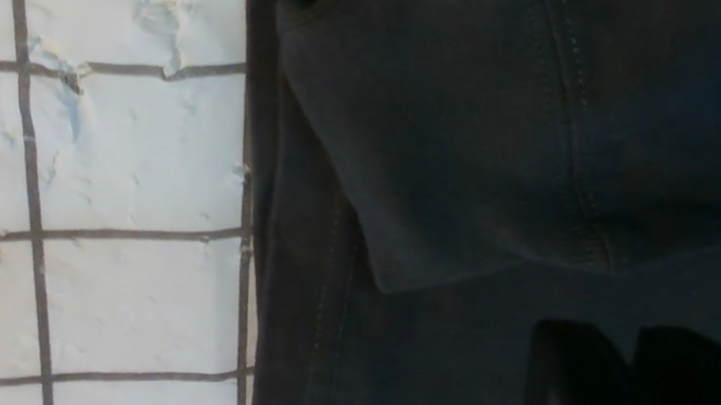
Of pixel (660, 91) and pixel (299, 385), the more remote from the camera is pixel (299, 385).
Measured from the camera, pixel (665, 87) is 7 inches away.
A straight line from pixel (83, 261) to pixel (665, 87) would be 5 inches long.
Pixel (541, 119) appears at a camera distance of 7 inches.
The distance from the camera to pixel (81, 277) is 8 inches.
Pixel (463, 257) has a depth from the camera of 8 inches.
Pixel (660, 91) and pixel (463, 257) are 2 inches apart.
